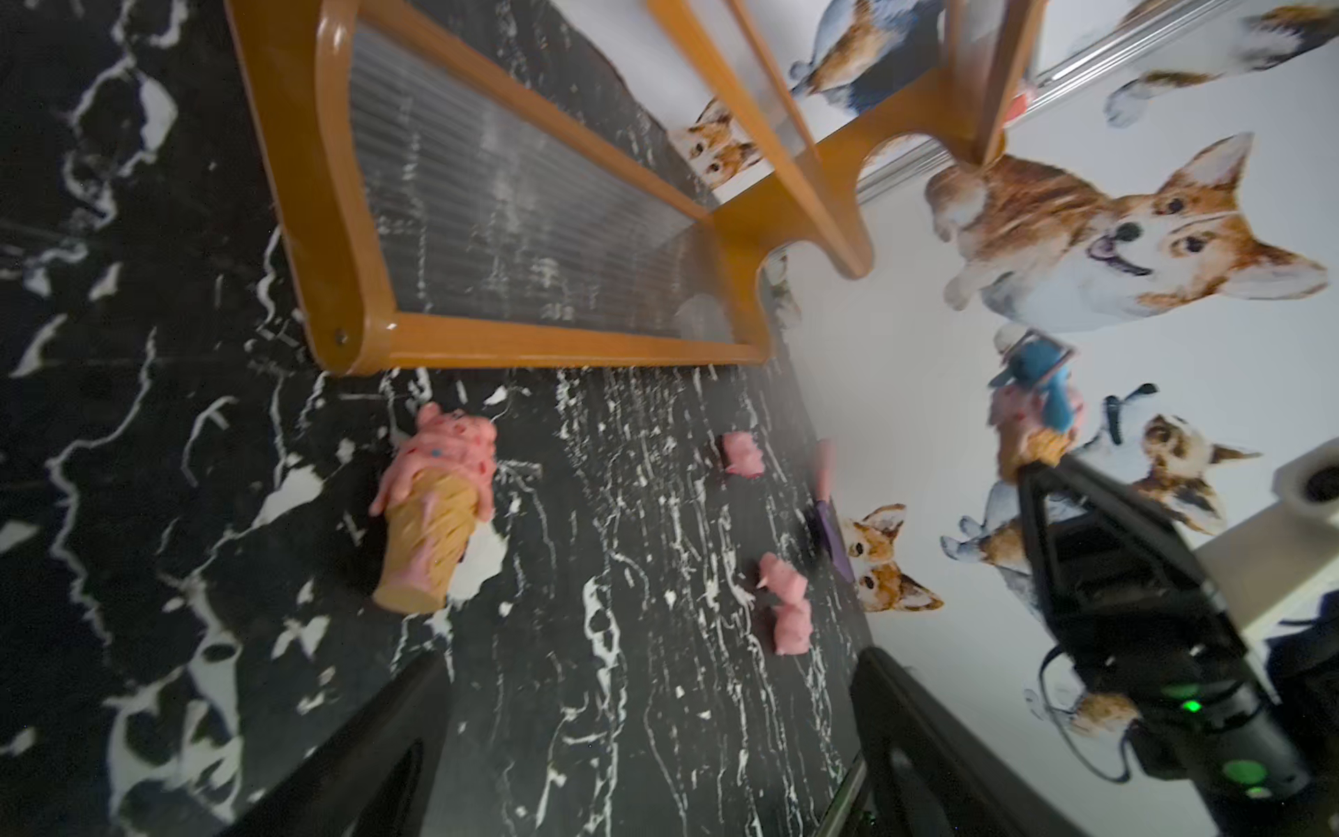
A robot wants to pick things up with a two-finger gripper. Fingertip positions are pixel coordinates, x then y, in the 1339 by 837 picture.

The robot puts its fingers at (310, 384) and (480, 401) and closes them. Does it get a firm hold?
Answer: No

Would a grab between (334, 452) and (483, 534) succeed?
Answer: Yes

